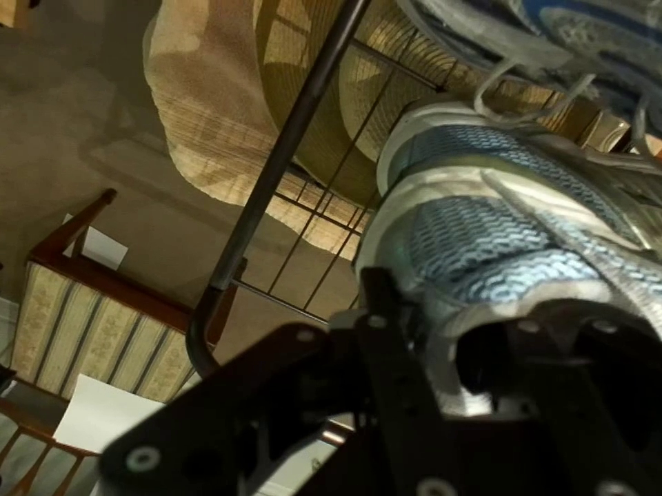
Quick one: depth of the top trainer @ <475, 238>, in millimeters?
From the viewpoint of this photo, the top trainer @ <475, 238> is 148 mm away.
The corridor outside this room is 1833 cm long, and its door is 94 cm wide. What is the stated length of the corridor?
1833 cm
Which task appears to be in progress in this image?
Grasping or placing a shoe
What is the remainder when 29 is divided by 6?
The remainder is 5.
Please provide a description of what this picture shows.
A black gripper is positioned at a light blue and white athletic shoe beside other shoes on a wire rack, with woven hats below and a striped seat in the background.
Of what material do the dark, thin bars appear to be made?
Metal
